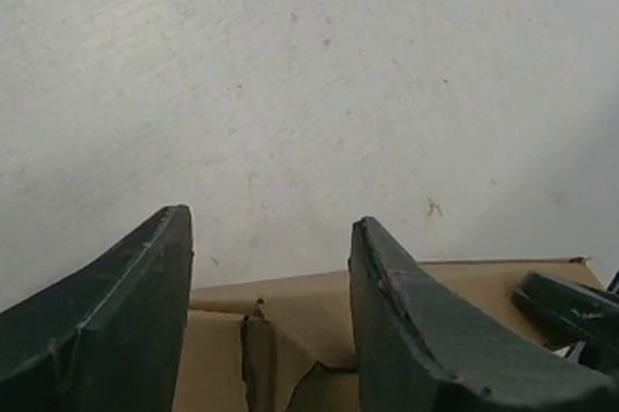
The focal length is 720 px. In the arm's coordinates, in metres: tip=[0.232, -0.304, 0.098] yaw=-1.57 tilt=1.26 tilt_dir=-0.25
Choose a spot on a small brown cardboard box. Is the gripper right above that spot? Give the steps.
Small brown cardboard box: at (268, 352)
Going straight down, the gripper lands at: (103, 266)
Offset right in the picture ~ 0.002 m
Offset up in the picture ~ -0.025 m
Picture right, in the arm's axes = (cos(yaw), sin(yaw)) = (cos(-1.57), sin(-1.57)) = (0.001, -1.000)
Picture up, in the arm's axes = (-sin(yaw), cos(yaw)) = (1.000, 0.001)
Move = offset right * picture right + offset up * picture up = 0.002 * (0.001, -1.000) + (-0.025) * (1.000, 0.001) = (-0.025, -0.002) m
New position = tip + move = (0.232, -0.304) + (-0.025, -0.002) = (0.207, -0.306) m
Length of the move = sqrt((-0.025)**2 + (-0.002)**2) = 0.025 m
Lined up (within 0.02 m)? 0.025 >= 0.02, so no
